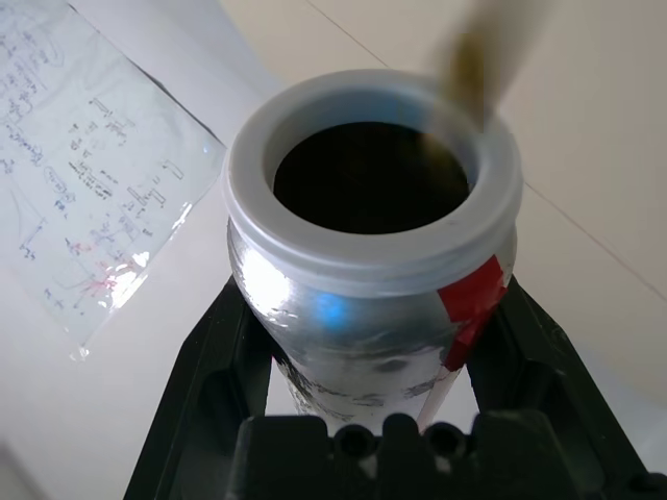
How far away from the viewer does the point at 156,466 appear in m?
0.07

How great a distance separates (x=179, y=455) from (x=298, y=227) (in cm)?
4.2

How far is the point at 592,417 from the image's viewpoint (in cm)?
6.7

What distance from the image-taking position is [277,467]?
5.8cm

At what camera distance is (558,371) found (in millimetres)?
74

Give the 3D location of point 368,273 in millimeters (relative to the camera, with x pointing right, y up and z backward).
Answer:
(5, -3, -60)

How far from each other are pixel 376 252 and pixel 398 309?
11mm

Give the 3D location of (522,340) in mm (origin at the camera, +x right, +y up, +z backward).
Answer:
(37, -17, -79)

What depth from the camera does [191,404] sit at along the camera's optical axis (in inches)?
2.93

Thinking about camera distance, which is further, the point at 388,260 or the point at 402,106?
the point at 402,106

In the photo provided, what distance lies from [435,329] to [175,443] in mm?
48

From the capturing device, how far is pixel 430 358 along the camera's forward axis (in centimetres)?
7.8

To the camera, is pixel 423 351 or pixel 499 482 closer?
pixel 499 482

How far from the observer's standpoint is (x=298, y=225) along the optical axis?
0.218 ft

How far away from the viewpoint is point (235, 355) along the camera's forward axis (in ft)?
0.27

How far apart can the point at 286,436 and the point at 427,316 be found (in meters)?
0.03

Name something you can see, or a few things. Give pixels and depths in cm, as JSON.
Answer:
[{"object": "silvery bottle", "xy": [354, 314], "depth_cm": 6.6}]
